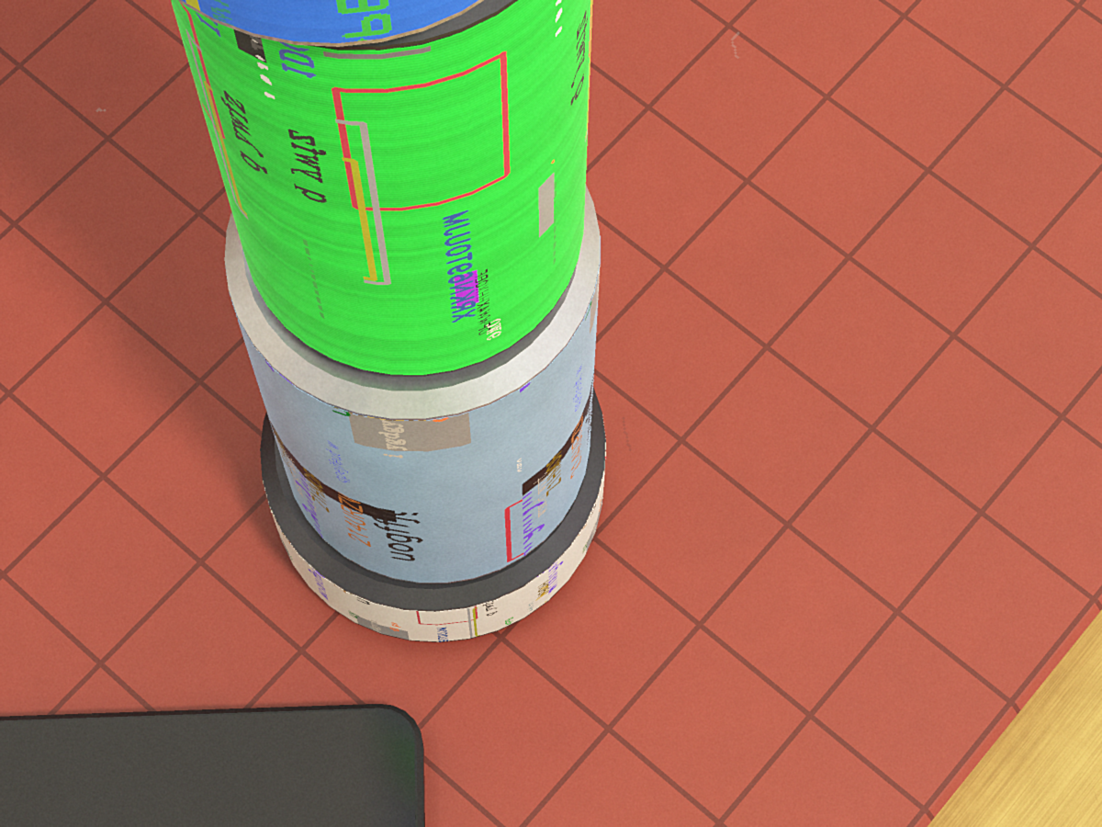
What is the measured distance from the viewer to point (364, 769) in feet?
1.670

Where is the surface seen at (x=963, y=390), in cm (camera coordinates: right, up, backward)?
(10.9, 0.6, -55.7)

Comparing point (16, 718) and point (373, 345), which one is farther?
point (16, 718)

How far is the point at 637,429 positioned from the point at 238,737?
13.0 cm

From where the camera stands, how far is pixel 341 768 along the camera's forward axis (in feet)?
1.670

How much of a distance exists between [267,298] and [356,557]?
0.366ft

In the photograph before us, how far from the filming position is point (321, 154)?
1.048 ft

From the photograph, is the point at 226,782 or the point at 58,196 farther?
the point at 58,196

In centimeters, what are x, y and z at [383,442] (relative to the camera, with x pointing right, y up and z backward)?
(-3.3, -0.6, -41.3)

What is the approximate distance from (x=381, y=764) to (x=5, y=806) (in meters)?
0.090

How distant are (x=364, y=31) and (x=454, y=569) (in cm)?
22.5

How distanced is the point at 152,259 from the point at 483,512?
0.161 m

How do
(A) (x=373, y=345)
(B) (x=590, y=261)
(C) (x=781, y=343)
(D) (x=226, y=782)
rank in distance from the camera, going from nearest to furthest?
(A) (x=373, y=345)
(B) (x=590, y=261)
(D) (x=226, y=782)
(C) (x=781, y=343)

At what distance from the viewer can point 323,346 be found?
0.392 metres

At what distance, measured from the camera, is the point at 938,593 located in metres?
0.535

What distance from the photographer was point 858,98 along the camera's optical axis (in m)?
0.590

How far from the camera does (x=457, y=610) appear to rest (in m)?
0.502

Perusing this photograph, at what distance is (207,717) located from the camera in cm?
51.4

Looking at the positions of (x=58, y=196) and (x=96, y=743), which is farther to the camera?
(x=58, y=196)

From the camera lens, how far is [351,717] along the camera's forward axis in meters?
0.514

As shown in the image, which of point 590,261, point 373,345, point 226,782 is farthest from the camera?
point 226,782

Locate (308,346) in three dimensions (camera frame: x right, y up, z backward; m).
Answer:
(-0.046, 0.013, -0.402)
